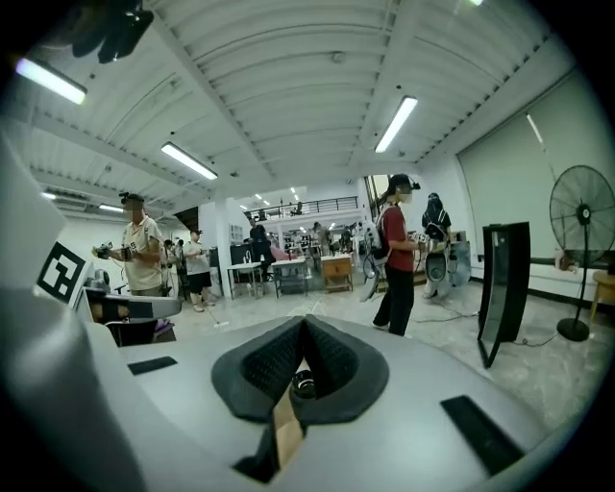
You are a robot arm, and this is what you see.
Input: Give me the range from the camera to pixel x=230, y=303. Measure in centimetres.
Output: 282 cm
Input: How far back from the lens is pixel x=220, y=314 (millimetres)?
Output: 2256 mm
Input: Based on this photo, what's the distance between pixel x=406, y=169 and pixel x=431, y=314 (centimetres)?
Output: 338 cm
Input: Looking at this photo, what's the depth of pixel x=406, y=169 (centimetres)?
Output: 303 cm
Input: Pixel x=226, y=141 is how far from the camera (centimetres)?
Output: 187 cm
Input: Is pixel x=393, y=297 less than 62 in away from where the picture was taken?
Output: Yes
